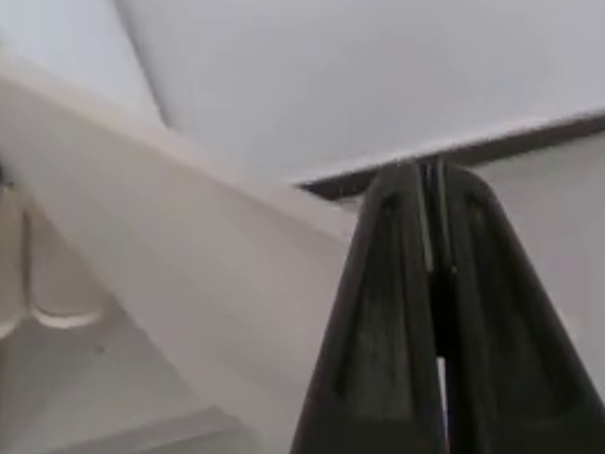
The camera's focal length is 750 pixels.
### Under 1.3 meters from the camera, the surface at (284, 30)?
yep

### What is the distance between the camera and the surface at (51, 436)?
98.9 centimeters

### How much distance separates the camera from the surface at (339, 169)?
115.5 centimeters

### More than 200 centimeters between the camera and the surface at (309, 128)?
nope

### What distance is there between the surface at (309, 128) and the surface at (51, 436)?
52.6 centimeters

